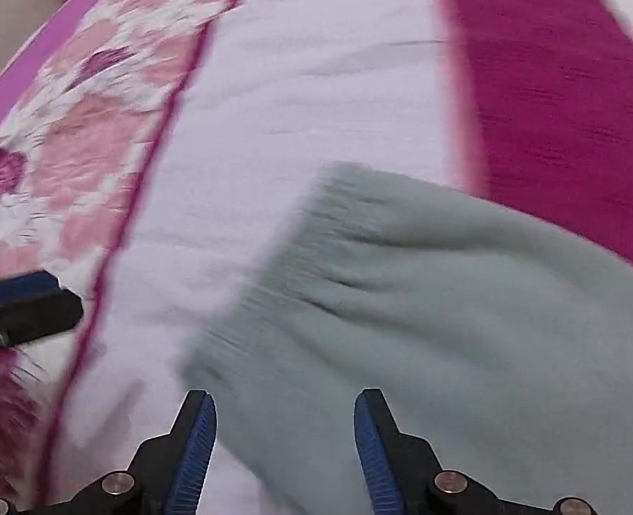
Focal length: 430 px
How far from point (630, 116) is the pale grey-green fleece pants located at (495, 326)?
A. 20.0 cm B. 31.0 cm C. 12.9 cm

A

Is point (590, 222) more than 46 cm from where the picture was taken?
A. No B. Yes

A

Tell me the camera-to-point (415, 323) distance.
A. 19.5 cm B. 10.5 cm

A

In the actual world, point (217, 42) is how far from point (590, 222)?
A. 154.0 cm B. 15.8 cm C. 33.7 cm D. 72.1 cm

C

